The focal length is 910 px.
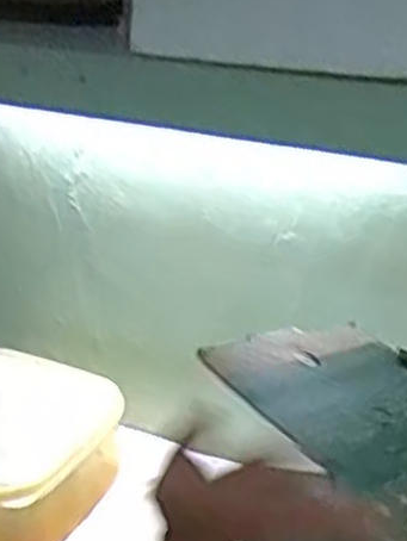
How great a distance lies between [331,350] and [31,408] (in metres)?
0.621

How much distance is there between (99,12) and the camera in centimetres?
64.9

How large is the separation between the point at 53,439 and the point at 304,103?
1.539ft

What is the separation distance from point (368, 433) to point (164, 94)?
0.390 meters

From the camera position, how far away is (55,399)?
987 millimetres

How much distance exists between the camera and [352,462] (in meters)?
0.334

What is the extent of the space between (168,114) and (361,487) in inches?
17.19

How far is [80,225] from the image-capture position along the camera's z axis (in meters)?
0.964

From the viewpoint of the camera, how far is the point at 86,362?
1040mm

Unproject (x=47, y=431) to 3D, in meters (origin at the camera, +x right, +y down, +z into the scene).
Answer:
(-0.171, 0.176, 0.974)

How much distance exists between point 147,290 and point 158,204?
0.328ft

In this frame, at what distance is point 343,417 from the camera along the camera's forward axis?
0.363m

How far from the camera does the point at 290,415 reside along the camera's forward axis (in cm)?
34.9

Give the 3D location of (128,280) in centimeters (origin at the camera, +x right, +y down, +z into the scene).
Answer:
(-8.1, 1.2, 98.6)

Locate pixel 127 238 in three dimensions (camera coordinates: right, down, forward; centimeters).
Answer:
(-8.1, -3.2, 96.9)

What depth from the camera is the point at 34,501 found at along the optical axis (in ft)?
2.753

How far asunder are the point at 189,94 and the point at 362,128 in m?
0.135

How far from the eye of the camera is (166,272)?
37.93 inches
